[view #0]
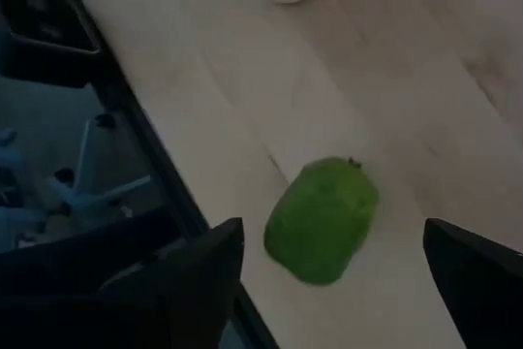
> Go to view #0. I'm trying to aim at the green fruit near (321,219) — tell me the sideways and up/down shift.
left: 0.006m and up: 0.000m
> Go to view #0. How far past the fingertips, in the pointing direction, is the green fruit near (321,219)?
0.007m
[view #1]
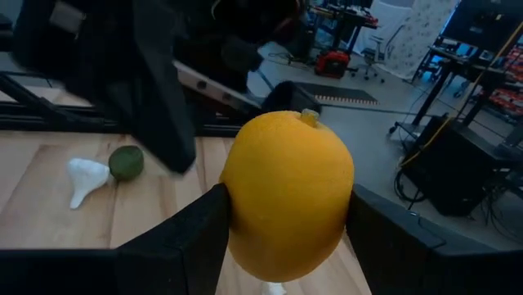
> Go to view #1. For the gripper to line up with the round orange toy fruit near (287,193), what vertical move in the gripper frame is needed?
up: 0.012m
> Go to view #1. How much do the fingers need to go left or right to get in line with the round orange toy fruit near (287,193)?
left: 0.003m
